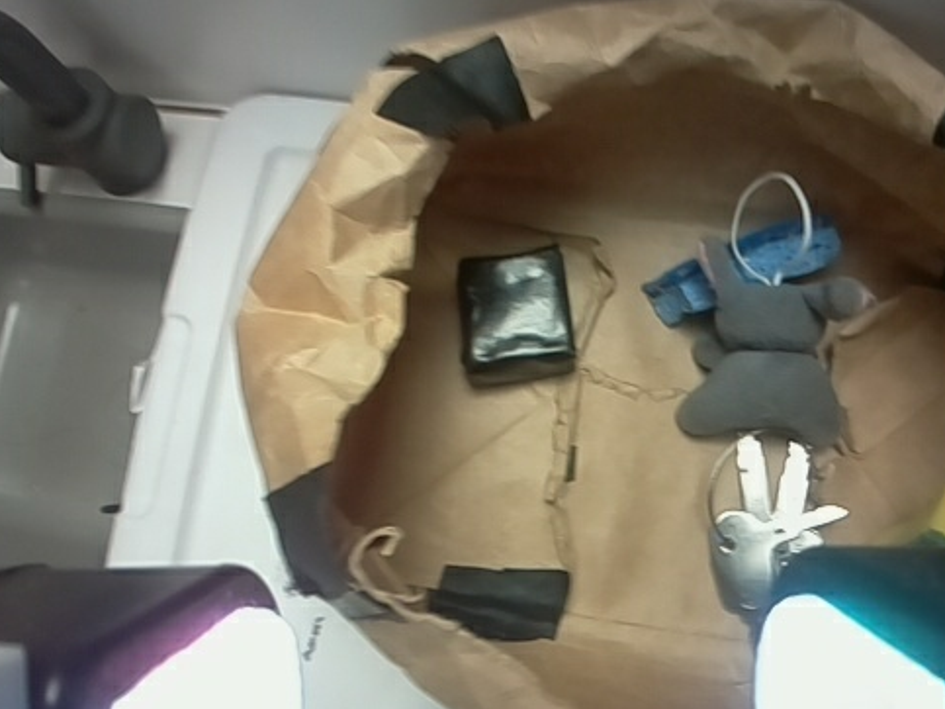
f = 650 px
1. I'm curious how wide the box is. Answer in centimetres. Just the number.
4.1
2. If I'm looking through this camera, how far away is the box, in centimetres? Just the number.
23.8
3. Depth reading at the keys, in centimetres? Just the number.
24.5
